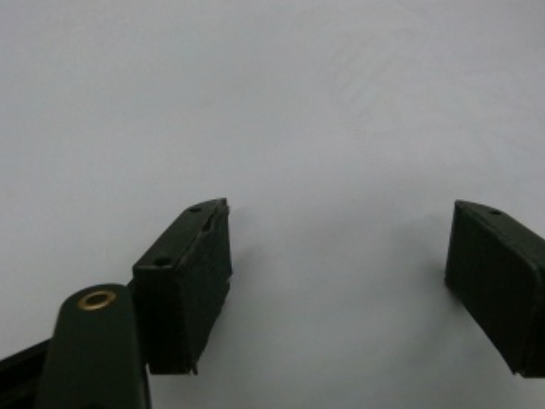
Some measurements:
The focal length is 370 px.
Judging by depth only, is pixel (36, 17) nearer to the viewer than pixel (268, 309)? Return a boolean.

False

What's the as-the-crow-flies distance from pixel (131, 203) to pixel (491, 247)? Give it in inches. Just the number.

4.2

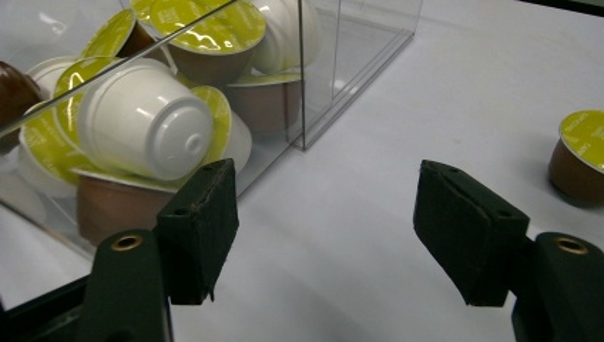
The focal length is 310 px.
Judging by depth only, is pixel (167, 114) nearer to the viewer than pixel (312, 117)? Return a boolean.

True

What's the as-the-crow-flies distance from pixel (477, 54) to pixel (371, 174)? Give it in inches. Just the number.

7.1

